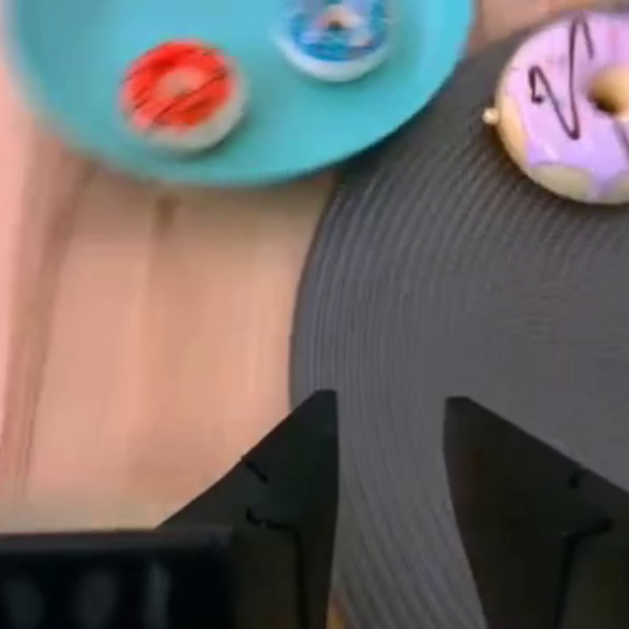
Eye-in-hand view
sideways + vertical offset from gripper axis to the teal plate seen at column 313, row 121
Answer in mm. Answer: Left: 26 mm, up: 53 mm
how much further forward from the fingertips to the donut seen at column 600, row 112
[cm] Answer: 14.3 cm
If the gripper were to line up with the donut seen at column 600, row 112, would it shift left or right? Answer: Right
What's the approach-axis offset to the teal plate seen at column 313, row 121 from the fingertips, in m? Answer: 0.166 m
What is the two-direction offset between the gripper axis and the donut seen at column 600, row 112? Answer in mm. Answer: Right: 90 mm, up: 57 mm
